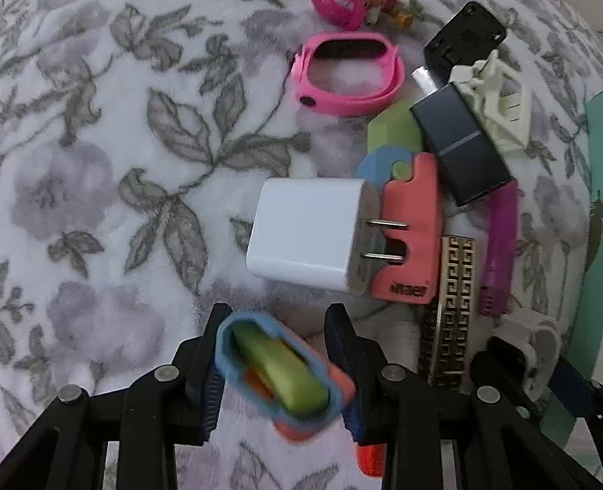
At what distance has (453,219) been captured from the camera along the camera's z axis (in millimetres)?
158

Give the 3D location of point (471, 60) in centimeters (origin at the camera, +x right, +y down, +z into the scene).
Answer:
(10.7, -11.1, 15.6)

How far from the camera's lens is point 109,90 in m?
0.147

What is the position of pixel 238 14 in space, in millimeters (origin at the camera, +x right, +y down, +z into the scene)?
(-37, -144, 163)

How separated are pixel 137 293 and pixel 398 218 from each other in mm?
122

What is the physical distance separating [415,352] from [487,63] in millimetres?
156

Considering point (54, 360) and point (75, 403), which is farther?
point (54, 360)

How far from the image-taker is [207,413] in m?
0.072

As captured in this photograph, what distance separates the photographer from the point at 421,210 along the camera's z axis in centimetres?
13.6

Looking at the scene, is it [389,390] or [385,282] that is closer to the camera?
[389,390]

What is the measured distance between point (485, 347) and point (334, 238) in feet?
0.377

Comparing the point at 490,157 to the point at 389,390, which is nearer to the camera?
the point at 389,390

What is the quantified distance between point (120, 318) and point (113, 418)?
81 millimetres

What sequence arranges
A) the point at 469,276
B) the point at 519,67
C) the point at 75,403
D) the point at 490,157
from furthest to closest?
the point at 519,67 > the point at 469,276 > the point at 490,157 > the point at 75,403

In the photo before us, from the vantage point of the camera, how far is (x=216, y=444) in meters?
0.130

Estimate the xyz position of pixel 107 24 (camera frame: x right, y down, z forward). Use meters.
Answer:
(-0.129, -0.150, 0.153)

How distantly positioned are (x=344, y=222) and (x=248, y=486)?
0.135 m

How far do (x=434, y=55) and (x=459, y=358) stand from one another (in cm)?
16.7

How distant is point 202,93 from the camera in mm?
153

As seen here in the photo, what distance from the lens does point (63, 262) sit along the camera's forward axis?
13.2cm

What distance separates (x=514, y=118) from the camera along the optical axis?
0.487ft

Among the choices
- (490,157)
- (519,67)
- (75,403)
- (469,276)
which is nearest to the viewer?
(75,403)

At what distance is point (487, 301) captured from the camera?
0.146m
